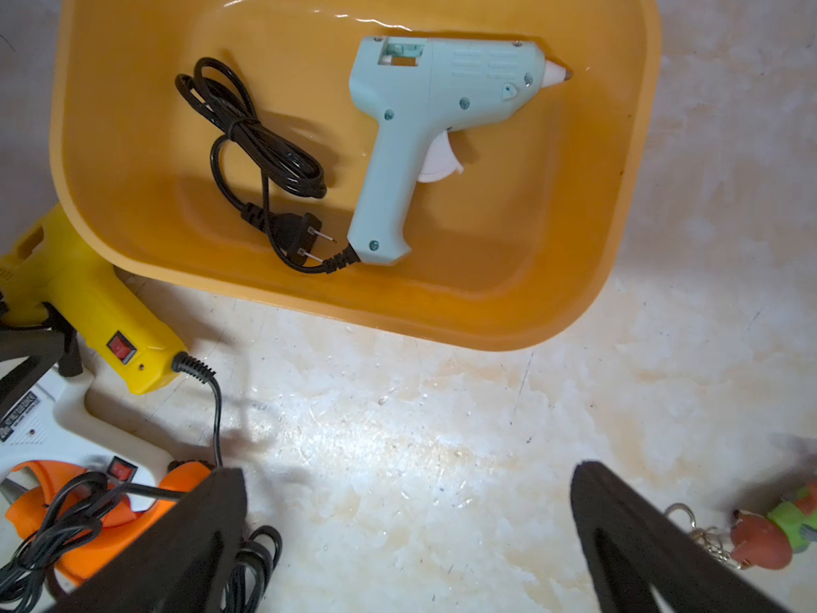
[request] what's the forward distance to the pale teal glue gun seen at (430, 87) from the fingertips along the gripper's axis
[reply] 142 millimetres
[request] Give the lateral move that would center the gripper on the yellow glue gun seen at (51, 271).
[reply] left by 207 millimetres
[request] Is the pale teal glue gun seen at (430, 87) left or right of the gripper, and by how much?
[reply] right by 12 millimetres
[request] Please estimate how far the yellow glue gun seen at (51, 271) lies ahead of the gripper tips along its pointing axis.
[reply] 125 millimetres
